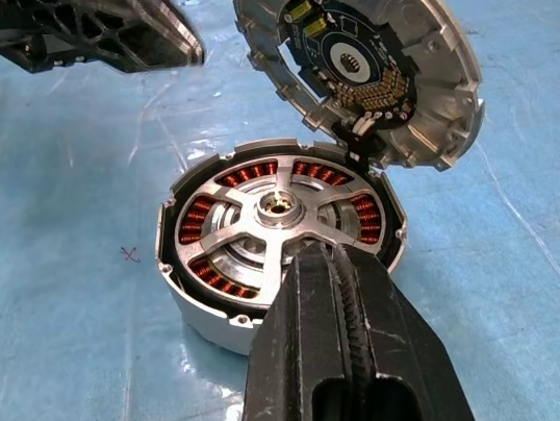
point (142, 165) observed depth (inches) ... 9.3
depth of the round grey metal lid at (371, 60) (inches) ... 5.0
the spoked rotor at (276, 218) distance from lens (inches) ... 5.7
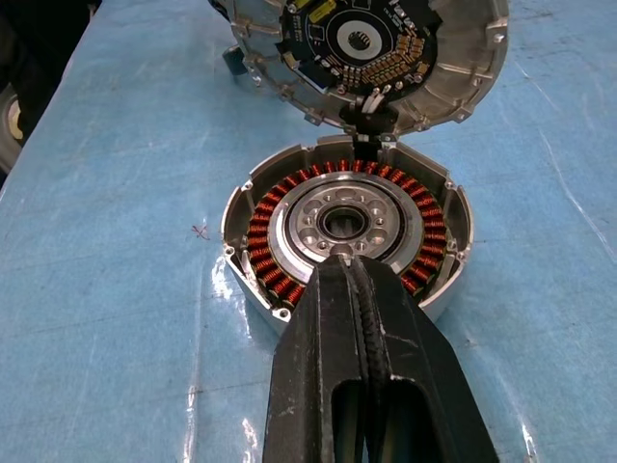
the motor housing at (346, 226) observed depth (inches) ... 5.9
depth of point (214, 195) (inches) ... 8.3
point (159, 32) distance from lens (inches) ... 13.6
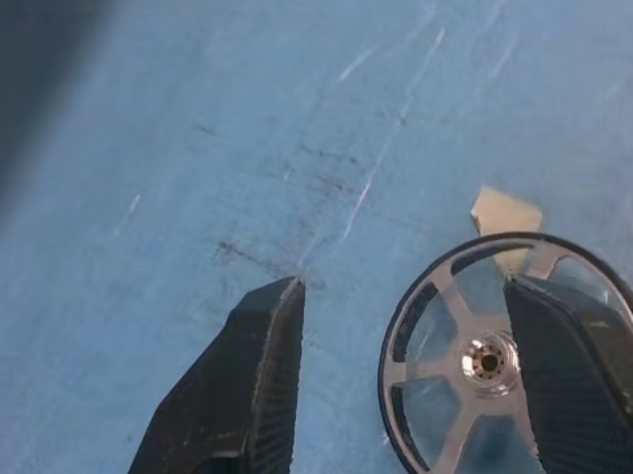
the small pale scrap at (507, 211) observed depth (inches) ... 7.6
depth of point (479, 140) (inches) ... 8.2
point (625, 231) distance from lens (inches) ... 6.8
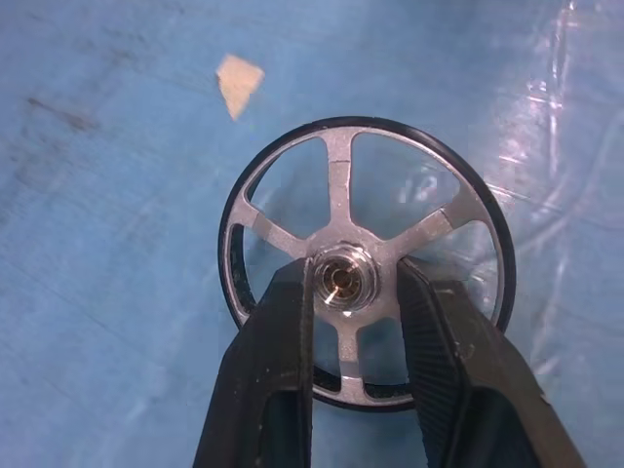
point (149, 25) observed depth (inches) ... 8.3
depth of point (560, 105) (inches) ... 5.8
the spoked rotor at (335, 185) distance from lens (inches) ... 4.0
